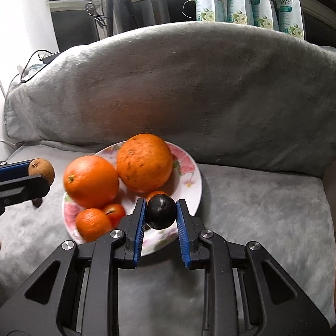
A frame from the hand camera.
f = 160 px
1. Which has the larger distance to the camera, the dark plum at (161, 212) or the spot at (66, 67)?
the spot at (66, 67)
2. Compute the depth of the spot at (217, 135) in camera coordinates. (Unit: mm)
199 millimetres
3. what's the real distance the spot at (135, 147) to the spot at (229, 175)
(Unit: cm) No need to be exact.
13 centimetres
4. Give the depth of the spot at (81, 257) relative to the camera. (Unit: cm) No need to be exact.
6 centimetres
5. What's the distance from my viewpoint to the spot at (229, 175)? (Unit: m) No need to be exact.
0.21 metres
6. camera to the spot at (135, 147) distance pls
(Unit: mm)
178 millimetres
